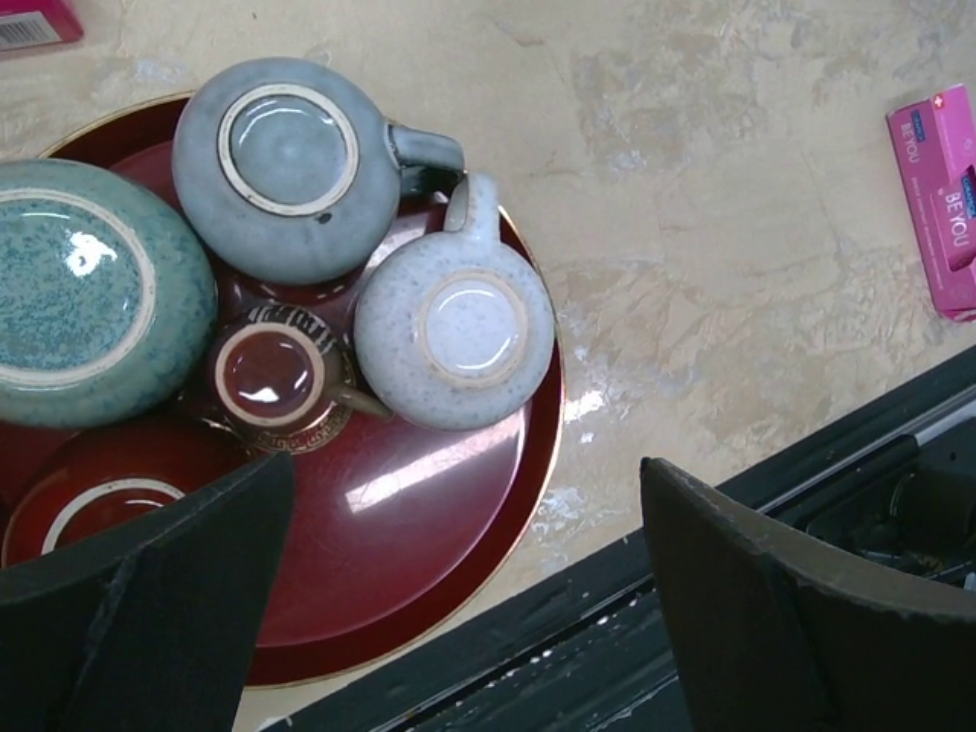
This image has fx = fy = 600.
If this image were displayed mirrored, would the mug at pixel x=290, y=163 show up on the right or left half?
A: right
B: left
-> A
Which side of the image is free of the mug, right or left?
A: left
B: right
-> B
